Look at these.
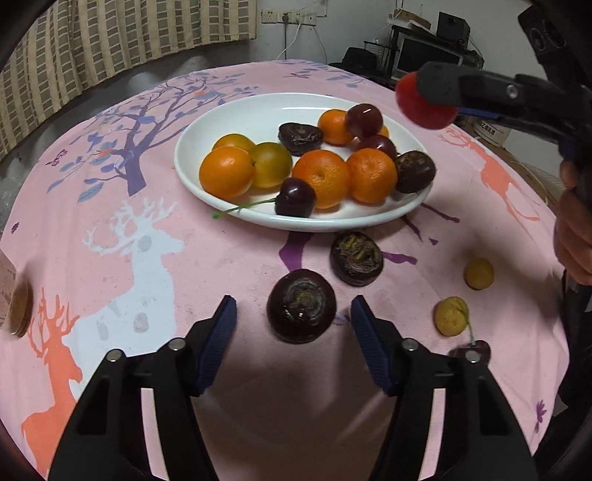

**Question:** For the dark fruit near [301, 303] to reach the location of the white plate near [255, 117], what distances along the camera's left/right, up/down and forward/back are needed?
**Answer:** 52mm to the left, then 191mm up, then 149mm forward

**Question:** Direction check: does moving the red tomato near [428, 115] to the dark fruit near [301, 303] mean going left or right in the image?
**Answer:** left

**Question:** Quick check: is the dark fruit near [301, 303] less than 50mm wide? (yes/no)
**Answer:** yes

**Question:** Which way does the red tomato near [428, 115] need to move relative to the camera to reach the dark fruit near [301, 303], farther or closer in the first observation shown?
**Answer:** farther

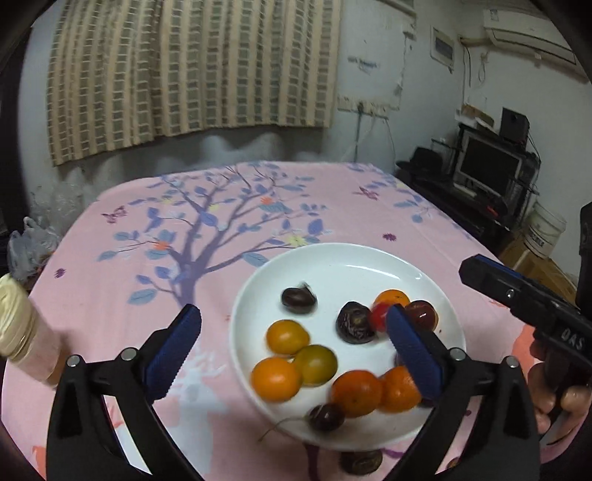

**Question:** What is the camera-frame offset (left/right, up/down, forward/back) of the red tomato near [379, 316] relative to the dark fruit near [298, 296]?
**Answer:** 81mm to the right, then 17mm down, then 28mm back

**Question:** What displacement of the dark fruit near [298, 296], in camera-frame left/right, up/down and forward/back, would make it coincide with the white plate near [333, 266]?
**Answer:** 49mm to the right, then 25mm up, then 64mm forward

